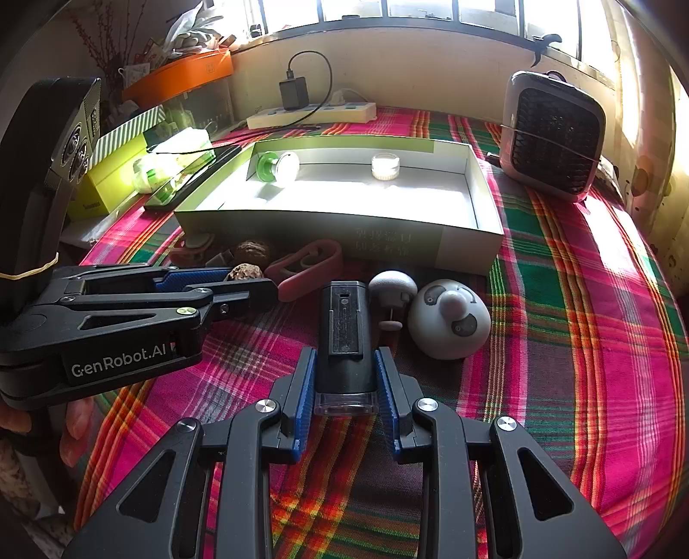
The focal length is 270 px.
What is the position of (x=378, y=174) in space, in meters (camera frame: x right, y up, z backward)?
(0.034, 0.108, -0.234)

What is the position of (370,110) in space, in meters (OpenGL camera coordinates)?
(0.050, 0.315, -0.390)

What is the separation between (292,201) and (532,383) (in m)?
0.229

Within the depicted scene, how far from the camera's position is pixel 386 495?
3.36 inches

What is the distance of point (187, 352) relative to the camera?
0.244 ft

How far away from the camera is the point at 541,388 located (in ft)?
0.340

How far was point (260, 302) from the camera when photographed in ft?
0.444

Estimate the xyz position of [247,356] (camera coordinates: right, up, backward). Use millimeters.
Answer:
(-52, -37, -136)

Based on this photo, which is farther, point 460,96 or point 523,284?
point 460,96

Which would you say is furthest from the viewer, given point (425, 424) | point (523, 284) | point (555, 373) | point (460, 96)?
point (460, 96)

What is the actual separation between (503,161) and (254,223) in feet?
0.862

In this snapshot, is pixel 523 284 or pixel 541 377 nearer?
pixel 541 377

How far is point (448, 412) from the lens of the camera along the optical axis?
0.072m

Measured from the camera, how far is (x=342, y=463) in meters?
0.097

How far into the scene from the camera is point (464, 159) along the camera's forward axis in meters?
0.223

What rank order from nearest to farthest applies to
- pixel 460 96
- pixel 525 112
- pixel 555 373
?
1. pixel 555 373
2. pixel 525 112
3. pixel 460 96

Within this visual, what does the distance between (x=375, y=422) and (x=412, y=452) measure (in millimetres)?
46

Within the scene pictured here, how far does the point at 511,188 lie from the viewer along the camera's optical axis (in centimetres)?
22.4

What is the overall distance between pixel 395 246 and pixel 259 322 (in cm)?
9.2

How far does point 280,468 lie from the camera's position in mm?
96

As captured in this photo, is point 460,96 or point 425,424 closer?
point 425,424

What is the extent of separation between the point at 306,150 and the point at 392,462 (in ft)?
0.951

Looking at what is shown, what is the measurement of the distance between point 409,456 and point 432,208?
0.615 ft
